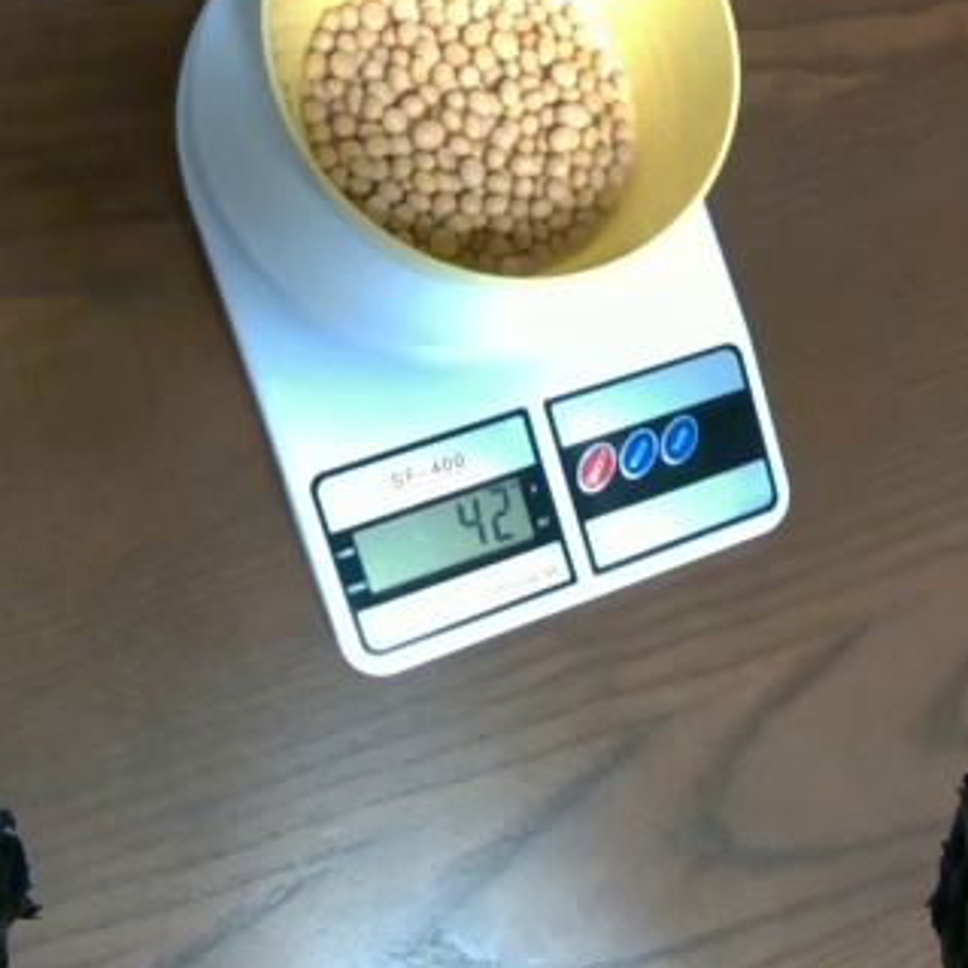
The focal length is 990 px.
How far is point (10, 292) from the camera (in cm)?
28.4
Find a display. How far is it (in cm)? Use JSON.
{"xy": [462, 529], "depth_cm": 29.0}
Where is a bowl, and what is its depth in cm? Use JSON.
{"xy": [666, 44], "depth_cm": 26.9}
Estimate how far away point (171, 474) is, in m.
0.291
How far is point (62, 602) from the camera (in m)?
0.281
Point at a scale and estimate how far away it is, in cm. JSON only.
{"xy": [523, 438], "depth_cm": 29.4}
